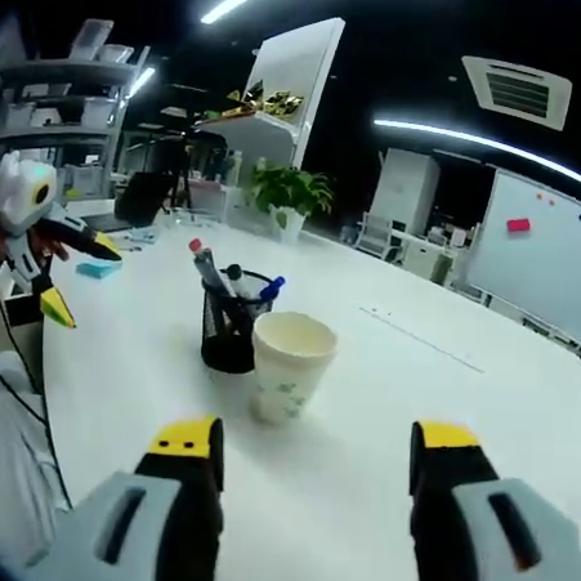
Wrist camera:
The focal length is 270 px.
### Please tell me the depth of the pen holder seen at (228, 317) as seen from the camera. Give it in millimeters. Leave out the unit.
269

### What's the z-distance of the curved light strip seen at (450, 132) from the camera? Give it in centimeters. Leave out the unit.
321.2

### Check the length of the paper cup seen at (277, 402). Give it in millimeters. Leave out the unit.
102

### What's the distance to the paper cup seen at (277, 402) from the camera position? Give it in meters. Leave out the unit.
0.225

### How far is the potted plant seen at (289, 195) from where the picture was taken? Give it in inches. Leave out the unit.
37.9

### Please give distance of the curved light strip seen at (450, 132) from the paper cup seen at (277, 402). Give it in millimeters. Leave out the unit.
4385

